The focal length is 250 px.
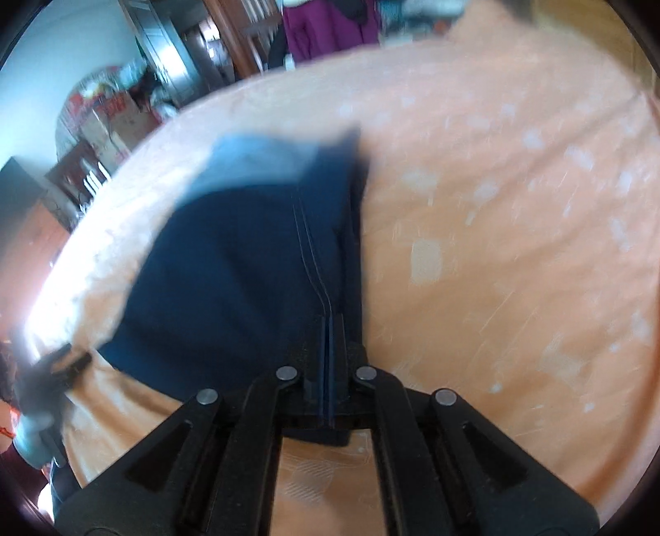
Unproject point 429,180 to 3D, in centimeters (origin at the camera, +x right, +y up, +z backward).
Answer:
(9.4, 7.9, -21.3)

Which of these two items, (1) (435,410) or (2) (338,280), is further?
(2) (338,280)

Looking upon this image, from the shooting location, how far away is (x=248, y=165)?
27.2 centimetres

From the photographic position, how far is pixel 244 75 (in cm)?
158.6

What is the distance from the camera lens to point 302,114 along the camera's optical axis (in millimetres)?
401

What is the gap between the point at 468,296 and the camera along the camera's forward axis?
0.143 metres

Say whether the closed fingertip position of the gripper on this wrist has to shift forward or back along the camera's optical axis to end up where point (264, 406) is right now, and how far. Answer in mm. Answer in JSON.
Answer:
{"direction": "back", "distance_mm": 64}

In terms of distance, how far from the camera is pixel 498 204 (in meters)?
0.173

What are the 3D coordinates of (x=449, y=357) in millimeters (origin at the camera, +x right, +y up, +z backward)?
(70, -53, -126)

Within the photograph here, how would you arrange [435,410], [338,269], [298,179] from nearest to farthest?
[435,410], [338,269], [298,179]

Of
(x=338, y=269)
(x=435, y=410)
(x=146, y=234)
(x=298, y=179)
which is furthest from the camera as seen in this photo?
(x=146, y=234)

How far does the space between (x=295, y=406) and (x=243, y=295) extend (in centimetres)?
10.7

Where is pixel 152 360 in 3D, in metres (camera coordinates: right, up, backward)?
(-0.137, -0.074, -0.152)

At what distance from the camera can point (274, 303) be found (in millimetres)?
160

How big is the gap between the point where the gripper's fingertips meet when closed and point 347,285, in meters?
0.041

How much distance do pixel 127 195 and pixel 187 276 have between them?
552 mm

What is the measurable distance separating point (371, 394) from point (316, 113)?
0.439 meters

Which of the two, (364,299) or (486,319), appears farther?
(364,299)

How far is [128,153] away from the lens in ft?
4.110

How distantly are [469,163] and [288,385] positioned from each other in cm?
24.9

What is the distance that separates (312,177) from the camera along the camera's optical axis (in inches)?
9.06

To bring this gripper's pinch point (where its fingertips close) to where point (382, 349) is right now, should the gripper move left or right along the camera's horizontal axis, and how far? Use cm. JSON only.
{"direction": "right", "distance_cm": 3.1}

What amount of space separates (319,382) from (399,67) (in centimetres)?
69.7

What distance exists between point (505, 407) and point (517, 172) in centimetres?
20.7

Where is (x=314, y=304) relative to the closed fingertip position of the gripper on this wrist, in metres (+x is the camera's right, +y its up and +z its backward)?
(-0.010, 0.013, -0.025)

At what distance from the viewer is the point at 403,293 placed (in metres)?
0.160
